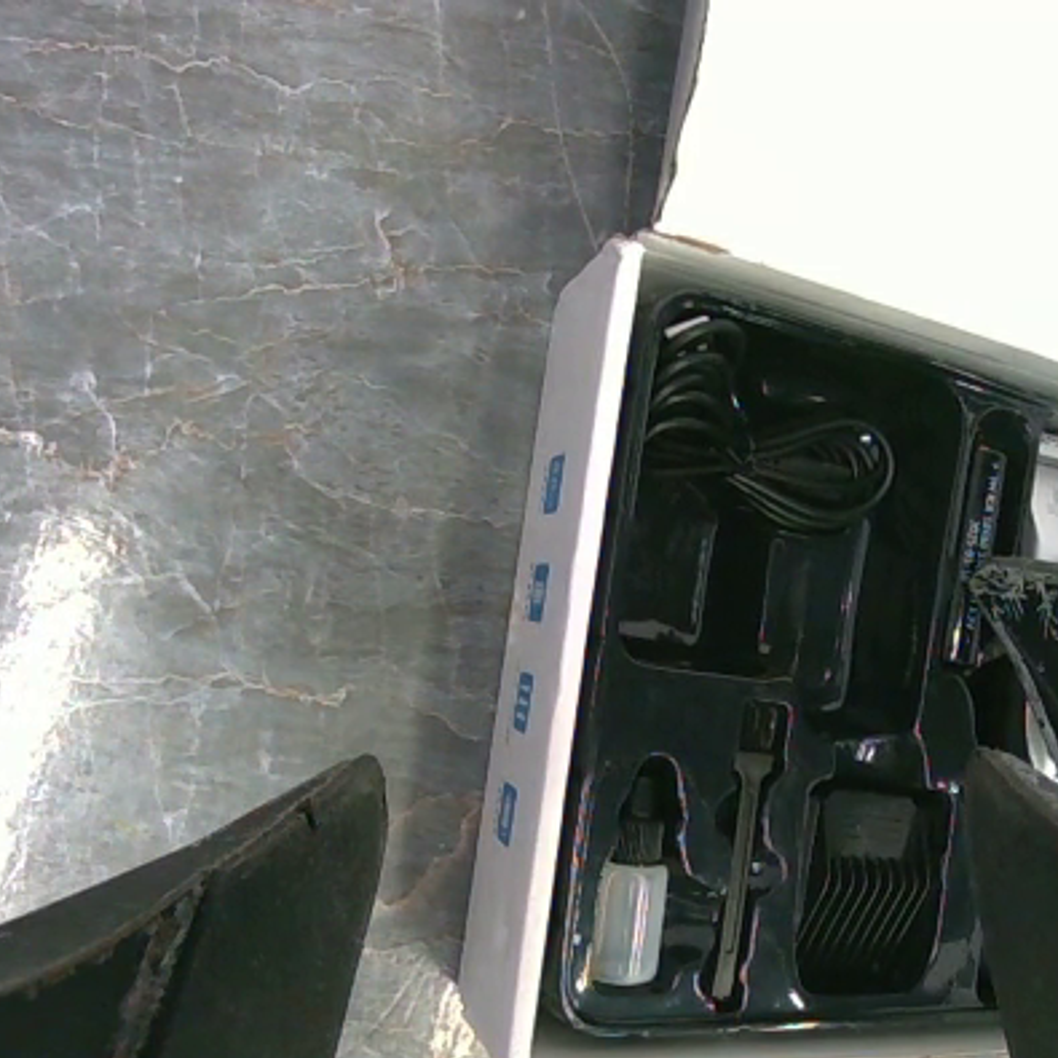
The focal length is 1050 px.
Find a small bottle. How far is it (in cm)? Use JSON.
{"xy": [636, 877], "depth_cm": 27.3}
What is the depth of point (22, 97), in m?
0.250
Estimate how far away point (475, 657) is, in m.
0.304
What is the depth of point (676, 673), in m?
0.274
